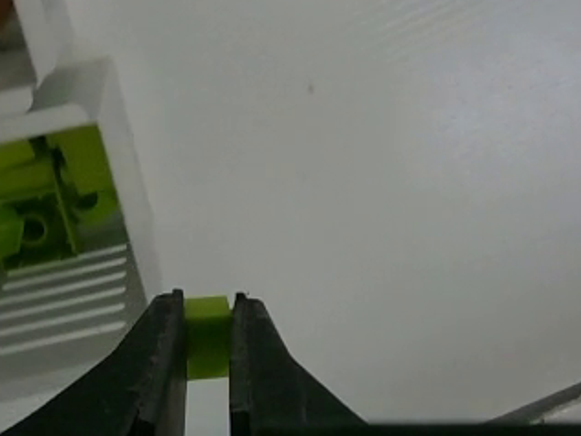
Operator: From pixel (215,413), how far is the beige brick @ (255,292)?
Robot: no beige brick in view
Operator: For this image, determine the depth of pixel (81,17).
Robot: roughly 0.277m
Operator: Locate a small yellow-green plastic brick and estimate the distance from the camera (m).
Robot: (208,314), 0.136m
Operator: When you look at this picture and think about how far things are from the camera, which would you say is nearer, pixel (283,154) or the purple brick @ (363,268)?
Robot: purple brick not found
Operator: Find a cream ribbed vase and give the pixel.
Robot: not in the image
